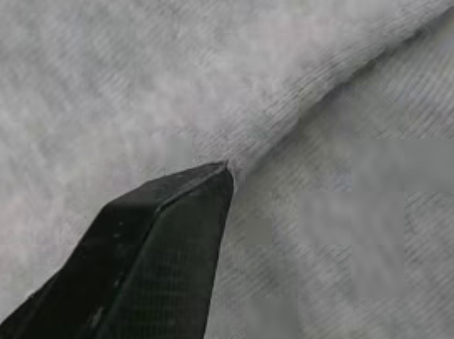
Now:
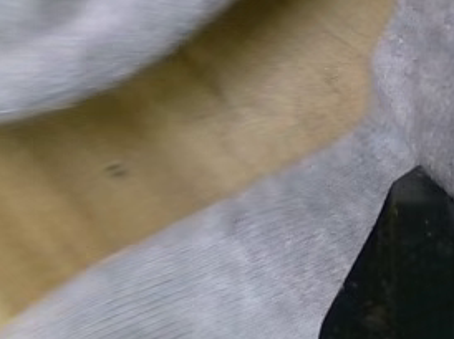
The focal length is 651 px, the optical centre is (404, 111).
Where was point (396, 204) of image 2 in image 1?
on the gripper
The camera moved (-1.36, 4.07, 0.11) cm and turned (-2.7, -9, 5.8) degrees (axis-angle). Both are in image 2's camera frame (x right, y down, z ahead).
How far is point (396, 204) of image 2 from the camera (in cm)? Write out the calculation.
In image 1: it moves with the camera, so can't triangulate
Depth ≈ 7.5 cm
